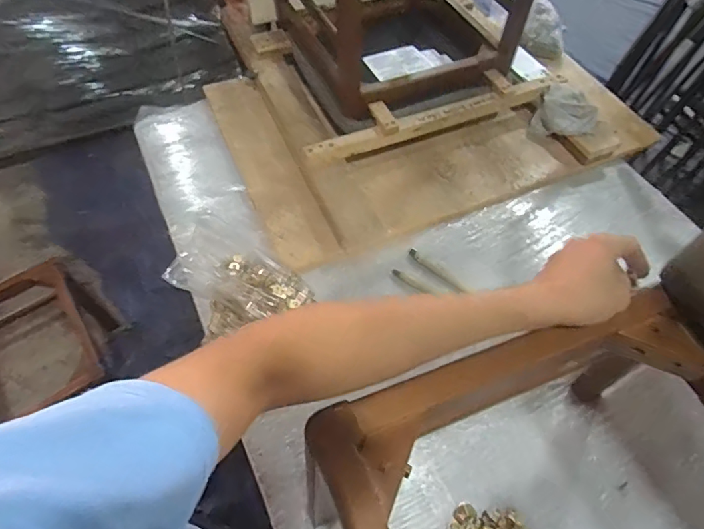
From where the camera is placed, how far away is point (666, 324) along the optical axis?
0.440 metres

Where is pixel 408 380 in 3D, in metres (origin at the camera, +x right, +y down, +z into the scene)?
(0.046, 0.094, 0.399)

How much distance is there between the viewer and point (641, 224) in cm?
102.5

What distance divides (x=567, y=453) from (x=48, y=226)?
6.991 ft

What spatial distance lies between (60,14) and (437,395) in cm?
207.9

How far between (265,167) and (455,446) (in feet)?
2.230

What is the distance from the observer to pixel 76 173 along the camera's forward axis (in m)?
2.105

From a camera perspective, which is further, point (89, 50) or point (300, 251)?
point (89, 50)

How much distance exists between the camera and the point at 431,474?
750 mm

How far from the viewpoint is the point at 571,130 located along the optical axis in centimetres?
110.3

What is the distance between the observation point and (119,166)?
2.147 meters

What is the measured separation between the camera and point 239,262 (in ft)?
2.960

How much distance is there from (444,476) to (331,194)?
1.862ft

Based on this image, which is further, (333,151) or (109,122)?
(109,122)

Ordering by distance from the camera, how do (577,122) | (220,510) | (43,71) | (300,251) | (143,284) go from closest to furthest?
(300,251)
(577,122)
(220,510)
(143,284)
(43,71)

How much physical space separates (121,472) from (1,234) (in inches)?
86.69

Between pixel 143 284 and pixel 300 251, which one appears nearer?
pixel 300 251

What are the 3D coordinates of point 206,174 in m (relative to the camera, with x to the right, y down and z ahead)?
(-0.325, -0.200, 1.098)

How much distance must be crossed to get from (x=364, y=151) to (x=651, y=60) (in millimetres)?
840

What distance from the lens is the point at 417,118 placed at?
3.517 ft

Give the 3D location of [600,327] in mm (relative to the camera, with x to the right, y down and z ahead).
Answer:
(215, 54, 424)

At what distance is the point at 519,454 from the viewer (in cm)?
76.1

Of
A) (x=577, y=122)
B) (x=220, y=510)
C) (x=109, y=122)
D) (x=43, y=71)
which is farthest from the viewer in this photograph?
(x=109, y=122)
